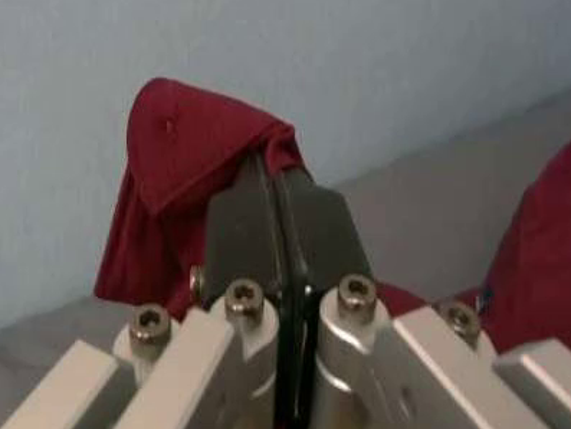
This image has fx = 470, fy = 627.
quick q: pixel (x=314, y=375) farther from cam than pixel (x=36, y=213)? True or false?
False
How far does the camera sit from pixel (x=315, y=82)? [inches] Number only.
19.5
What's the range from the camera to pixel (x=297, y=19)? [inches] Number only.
18.0
